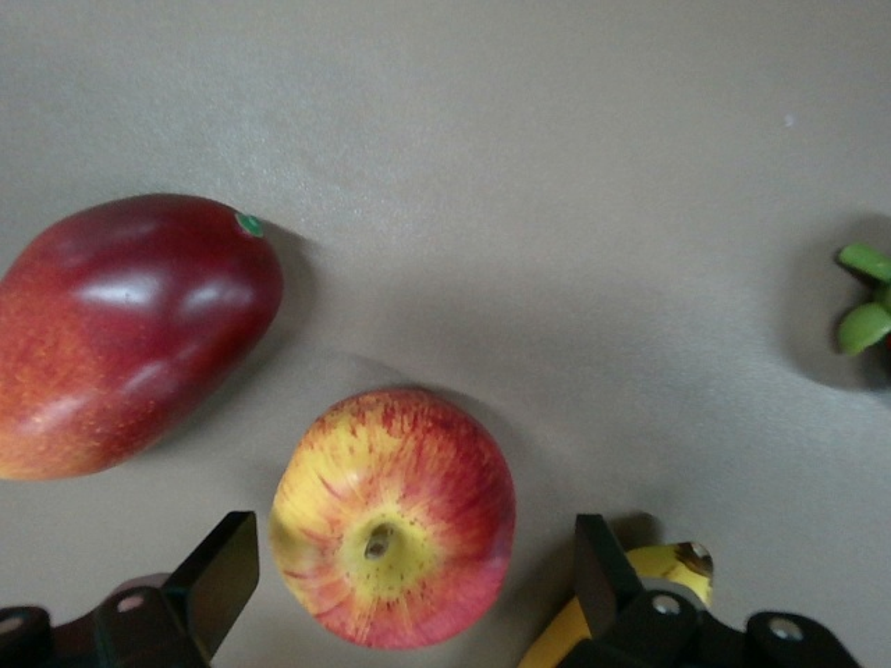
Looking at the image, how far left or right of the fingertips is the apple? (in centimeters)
left by 0.5
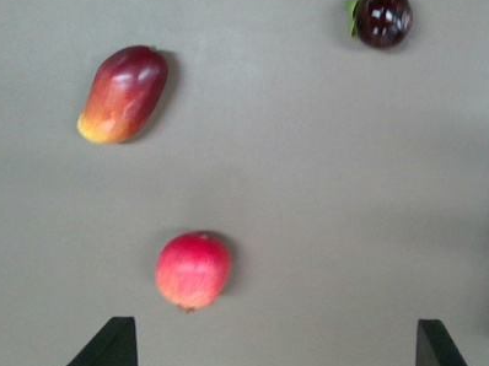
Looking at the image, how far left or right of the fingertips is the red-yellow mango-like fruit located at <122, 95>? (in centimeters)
left by 17.6
